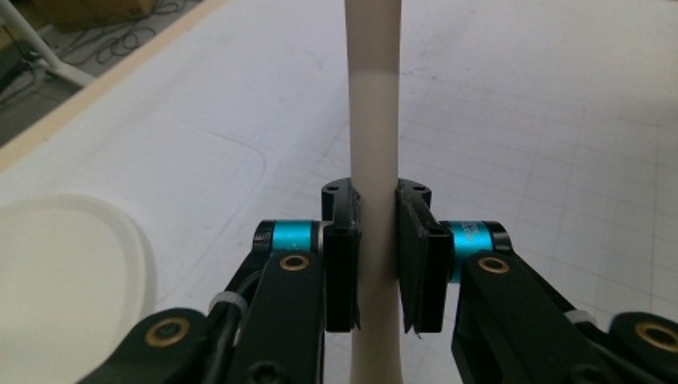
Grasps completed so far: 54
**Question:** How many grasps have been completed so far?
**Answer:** So far, 54 grasps have been completed.

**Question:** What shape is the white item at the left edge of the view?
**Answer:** Round, like a disc

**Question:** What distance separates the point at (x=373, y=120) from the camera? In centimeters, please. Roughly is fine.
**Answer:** Roughly 9 cm

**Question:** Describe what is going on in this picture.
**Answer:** A black two-jawed gripper with bright blue parts is closed around a pale, upright rod-like object above a white surface with faint grid lines. A round white item lies at the left. Beyond the table's edge, in the upper left corner, there are cables on the floor.

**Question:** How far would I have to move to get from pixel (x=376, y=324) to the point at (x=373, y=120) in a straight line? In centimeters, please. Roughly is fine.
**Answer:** Roughly 6 cm

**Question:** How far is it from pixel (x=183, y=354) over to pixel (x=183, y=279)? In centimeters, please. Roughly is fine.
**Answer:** Roughly 19 cm

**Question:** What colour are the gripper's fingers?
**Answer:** Black

